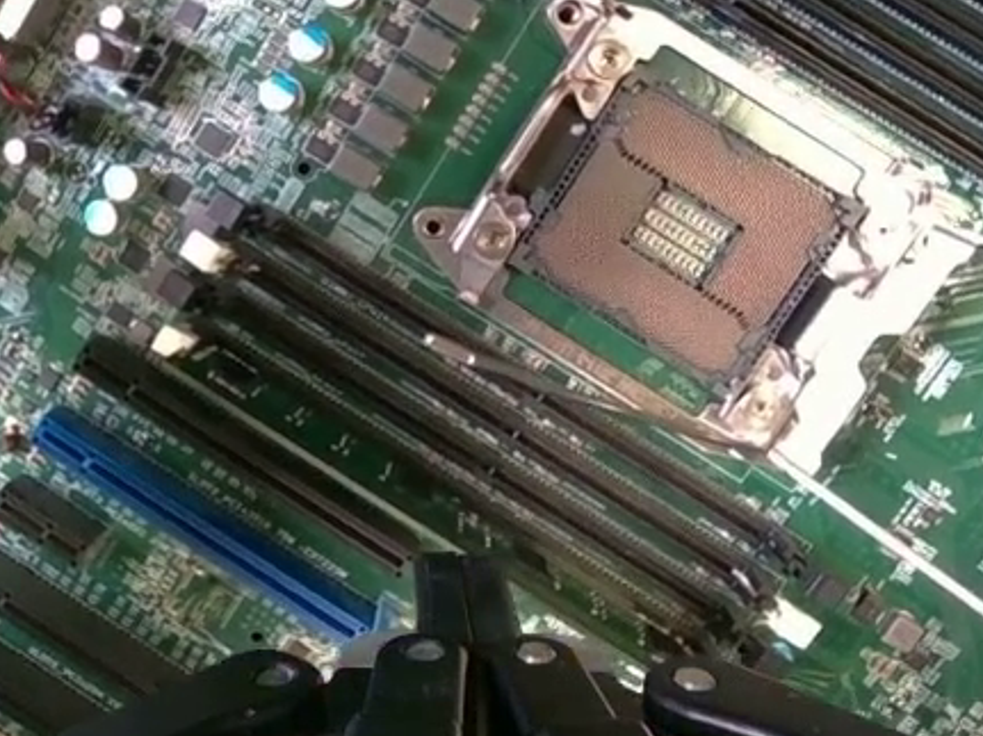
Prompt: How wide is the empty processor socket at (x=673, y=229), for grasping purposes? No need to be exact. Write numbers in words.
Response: Two inches.

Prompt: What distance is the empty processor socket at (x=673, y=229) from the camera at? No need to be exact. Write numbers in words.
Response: Eight inches.

